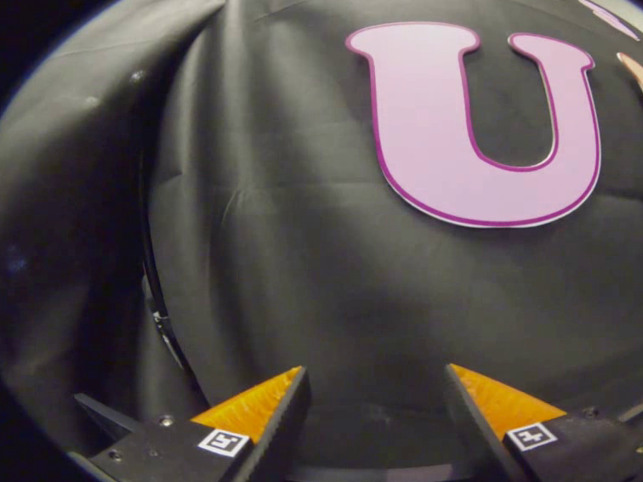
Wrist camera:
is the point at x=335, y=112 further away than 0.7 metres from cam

no

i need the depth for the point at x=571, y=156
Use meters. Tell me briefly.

About 0.201 metres from the camera.

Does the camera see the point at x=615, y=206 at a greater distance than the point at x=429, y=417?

no

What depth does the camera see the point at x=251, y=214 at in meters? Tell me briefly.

Its depth is about 0.318 metres.

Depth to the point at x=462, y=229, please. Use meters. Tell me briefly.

Depth: 0.265 metres.

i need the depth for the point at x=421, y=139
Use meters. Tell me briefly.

0.258 metres.

